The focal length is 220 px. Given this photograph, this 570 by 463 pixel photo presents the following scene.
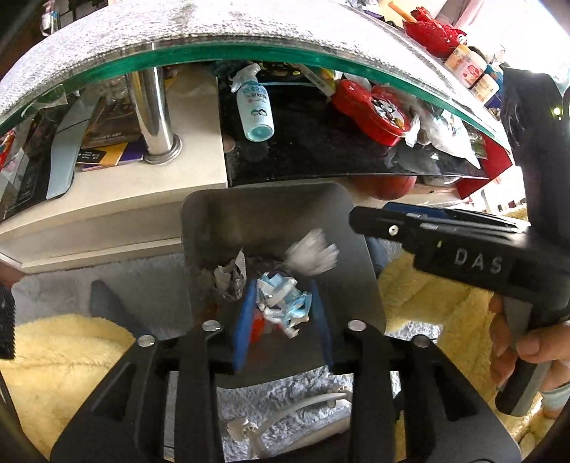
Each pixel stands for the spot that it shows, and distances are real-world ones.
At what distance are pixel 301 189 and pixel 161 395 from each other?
22.8 cm

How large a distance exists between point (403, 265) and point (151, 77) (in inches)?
16.19

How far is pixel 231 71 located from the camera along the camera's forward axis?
29.8cm

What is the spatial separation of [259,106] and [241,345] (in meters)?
0.267

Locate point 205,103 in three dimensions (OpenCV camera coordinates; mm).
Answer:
(-121, -189, 274)

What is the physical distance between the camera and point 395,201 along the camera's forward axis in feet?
1.688

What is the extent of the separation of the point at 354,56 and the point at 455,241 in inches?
5.13

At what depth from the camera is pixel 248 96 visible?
0.255 meters

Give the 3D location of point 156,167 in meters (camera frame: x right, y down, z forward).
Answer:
(-0.150, -0.072, 0.215)

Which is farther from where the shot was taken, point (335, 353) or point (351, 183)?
point (351, 183)

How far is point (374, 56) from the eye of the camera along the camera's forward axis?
11.7cm

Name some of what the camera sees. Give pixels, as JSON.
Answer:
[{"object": "crumpled blue mask", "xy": [285, 303]}]

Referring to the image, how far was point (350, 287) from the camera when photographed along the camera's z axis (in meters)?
0.218

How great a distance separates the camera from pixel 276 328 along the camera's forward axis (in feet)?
0.613

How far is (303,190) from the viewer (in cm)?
24.5

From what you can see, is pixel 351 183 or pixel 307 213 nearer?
pixel 307 213

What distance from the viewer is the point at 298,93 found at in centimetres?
34.3
